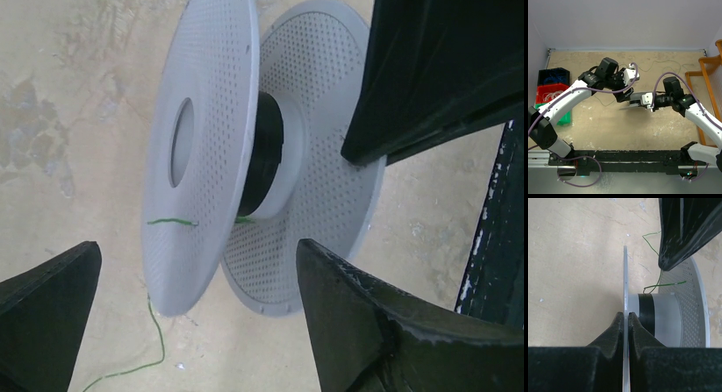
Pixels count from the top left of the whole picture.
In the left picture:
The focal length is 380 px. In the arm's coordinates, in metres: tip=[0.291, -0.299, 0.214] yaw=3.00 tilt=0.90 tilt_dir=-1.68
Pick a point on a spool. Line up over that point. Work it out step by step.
Spool: at (210, 147)
Going straight down, the gripper lands at: (200, 245)
Offset right in the picture ≈ 0.004 m
Offset up in the picture ≈ 0.044 m
Picture right, in the arm's axes = (cos(yaw), sin(yaw)) = (cos(3.00), sin(3.00)) = (-0.990, 0.141)
Picture up, in the arm's axes = (-sin(yaw), cos(yaw)) = (-0.141, -0.990)
Move = offset right · picture right + offset up · picture up = 0.004 · (-0.990, 0.141) + 0.044 · (-0.141, -0.990) = (-0.010, -0.043) m
Goal = tip + move = (0.291, -0.299) + (-0.010, -0.043) = (0.281, -0.342) m
Length of the move = √((-0.010)² + (-0.043)²) = 0.044 m
Already lined up (within 0.02 m)? 0.044 ≥ 0.02, so no
